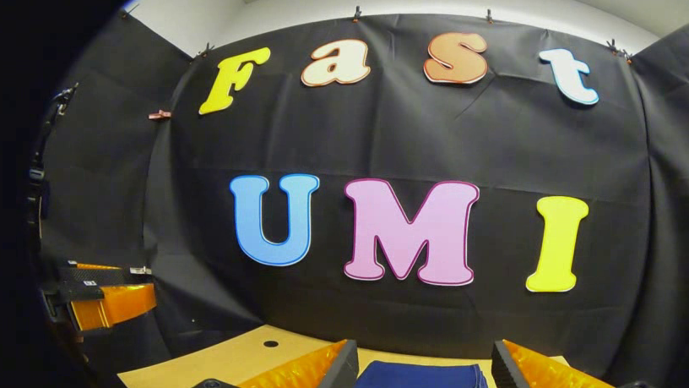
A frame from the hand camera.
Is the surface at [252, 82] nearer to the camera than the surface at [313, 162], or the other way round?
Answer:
The surface at [313, 162].
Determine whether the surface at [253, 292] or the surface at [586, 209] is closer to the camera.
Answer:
The surface at [586, 209].
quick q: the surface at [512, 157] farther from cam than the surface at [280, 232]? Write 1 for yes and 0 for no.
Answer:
0
